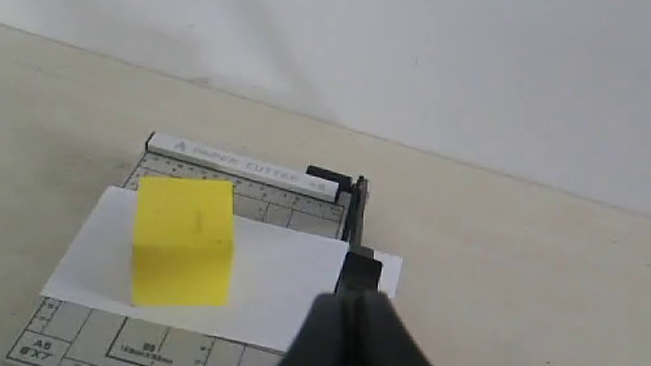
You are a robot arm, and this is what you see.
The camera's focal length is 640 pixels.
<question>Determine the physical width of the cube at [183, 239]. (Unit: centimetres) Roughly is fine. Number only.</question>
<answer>6</answer>
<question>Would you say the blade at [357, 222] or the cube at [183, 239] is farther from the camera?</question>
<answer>blade</answer>
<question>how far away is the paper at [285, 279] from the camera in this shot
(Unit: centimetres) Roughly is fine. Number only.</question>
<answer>47</answer>
